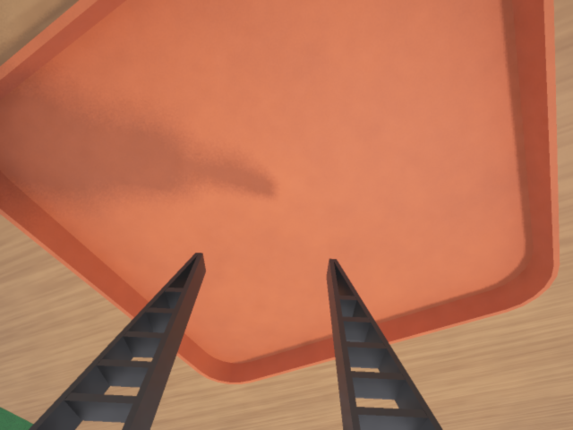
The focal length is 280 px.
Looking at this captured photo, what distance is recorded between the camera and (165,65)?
0.150 meters

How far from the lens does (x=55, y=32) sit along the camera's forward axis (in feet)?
0.413

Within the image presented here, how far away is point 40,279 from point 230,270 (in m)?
0.164

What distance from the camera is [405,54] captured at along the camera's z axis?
0.146 metres

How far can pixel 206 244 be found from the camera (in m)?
0.214

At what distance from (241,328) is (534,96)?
26.7 centimetres

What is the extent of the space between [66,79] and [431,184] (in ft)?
0.728

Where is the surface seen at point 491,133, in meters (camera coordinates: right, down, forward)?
(0.120, -0.048, 0.167)

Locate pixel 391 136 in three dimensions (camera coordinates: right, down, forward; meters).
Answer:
(0.062, -0.046, 0.168)

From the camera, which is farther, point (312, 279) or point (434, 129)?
point (312, 279)

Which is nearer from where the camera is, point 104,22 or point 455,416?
point 104,22

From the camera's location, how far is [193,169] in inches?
7.14

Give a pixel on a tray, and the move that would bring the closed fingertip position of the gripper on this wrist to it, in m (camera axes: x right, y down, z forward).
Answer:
(290, 163), offset (0.013, -0.057, 0.037)

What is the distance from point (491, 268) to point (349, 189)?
13.7 centimetres

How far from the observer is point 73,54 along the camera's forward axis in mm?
148

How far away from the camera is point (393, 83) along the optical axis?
0.153 metres

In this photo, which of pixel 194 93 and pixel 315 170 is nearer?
pixel 194 93

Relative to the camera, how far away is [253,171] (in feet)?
0.596
